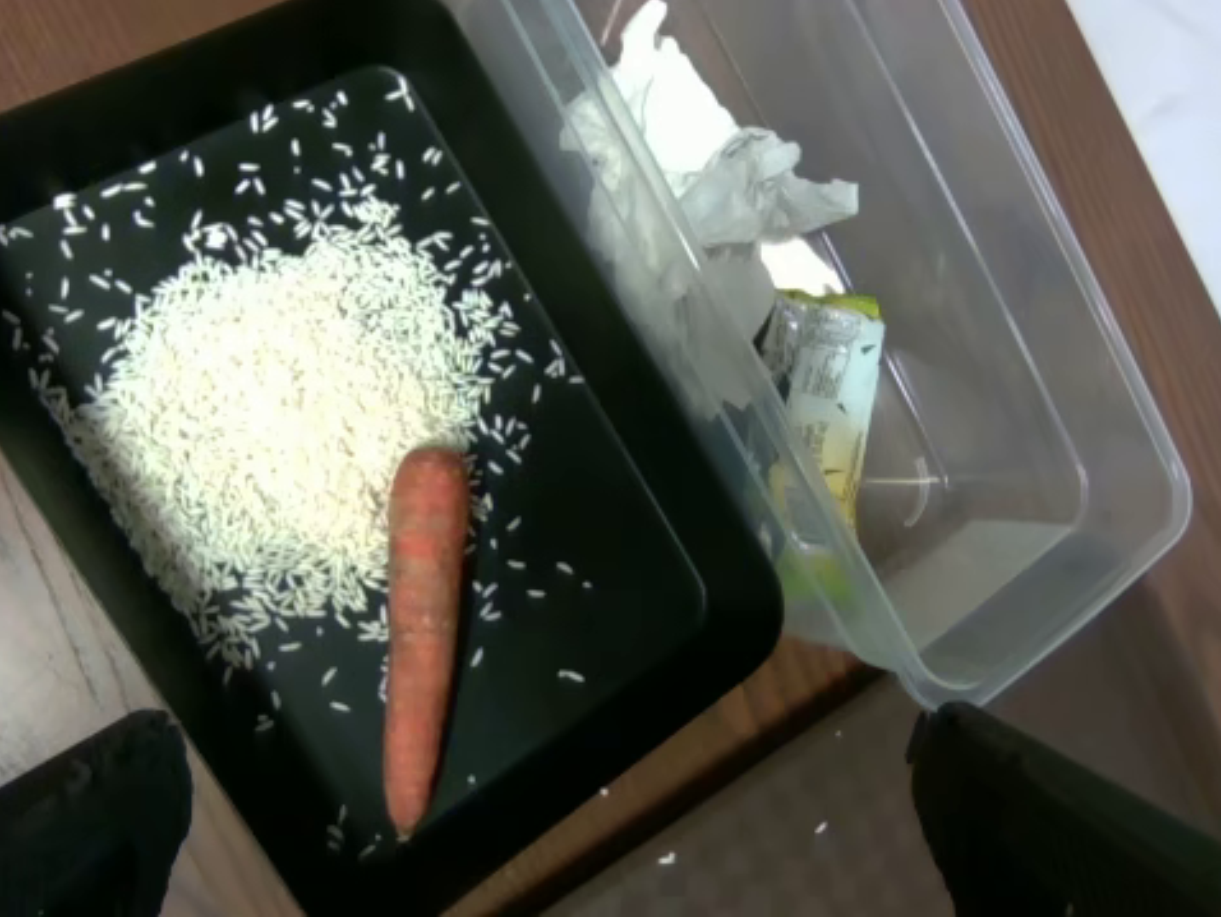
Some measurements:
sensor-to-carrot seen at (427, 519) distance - 27.3cm
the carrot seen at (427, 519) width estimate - 2.1cm
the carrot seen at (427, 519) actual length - 12.7cm
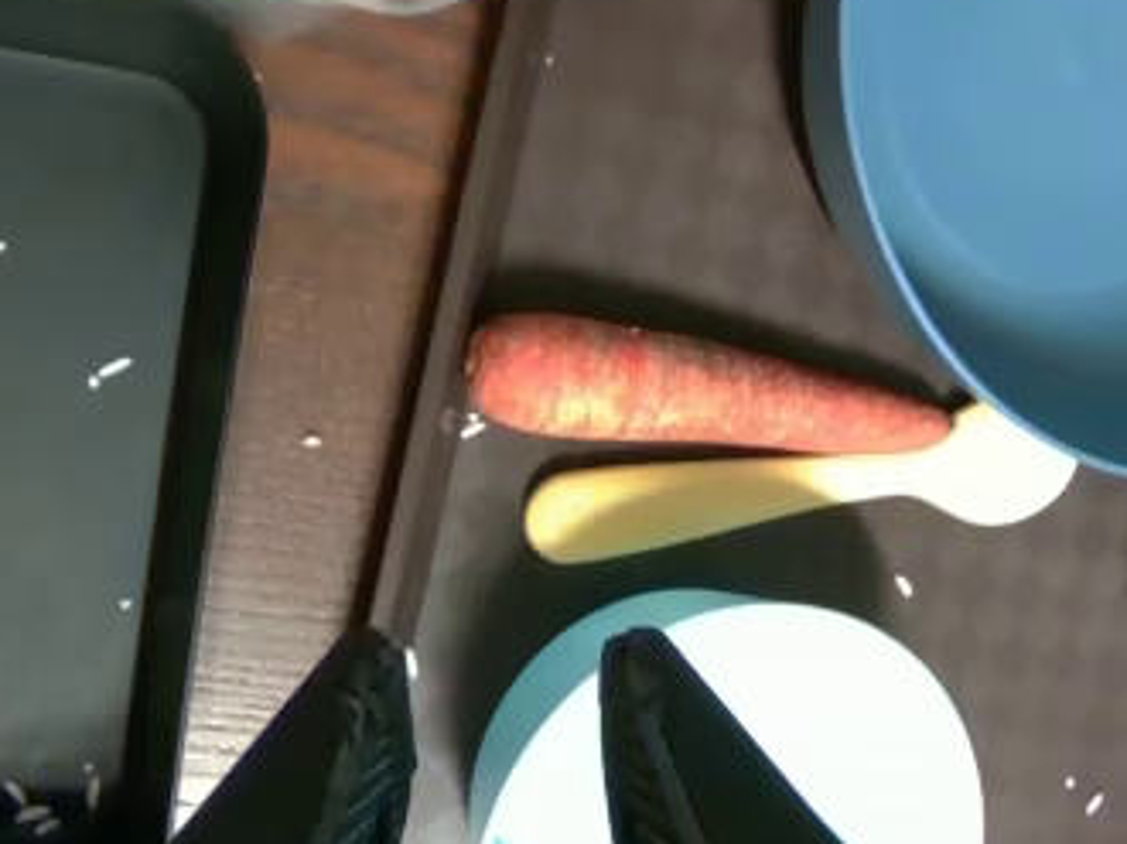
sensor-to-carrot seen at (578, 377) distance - 24.0cm
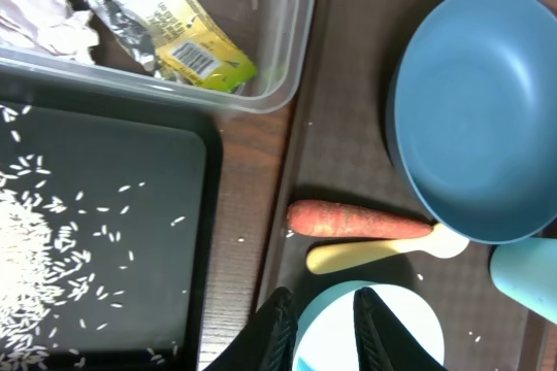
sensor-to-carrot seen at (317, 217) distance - 24.2cm
